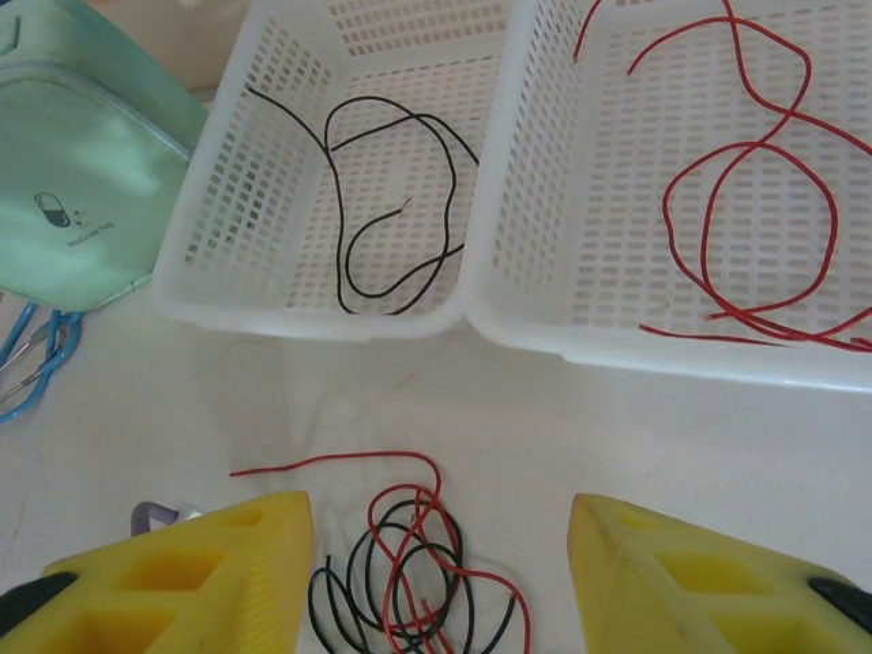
Which direction, right or left, gets the mint-green pouch @ column 98, row 128 over to the white perforated basket @ column 570, row 266?
[1] right
[2] left
[1]
The mint-green pouch @ column 98, row 128 remains still. In the picture, must the white perforated basket @ column 570, row 266 travel down or up to get to it?
[1] down
[2] up
[2]
